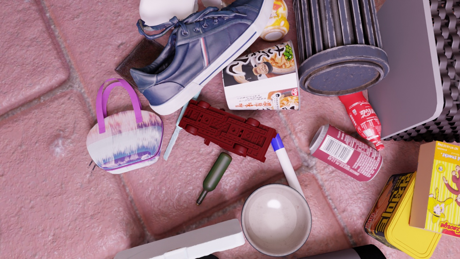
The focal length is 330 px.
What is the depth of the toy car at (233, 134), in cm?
58.6
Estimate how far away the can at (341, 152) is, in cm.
58.2
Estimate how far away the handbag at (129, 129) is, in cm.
59.8
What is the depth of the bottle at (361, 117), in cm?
59.0
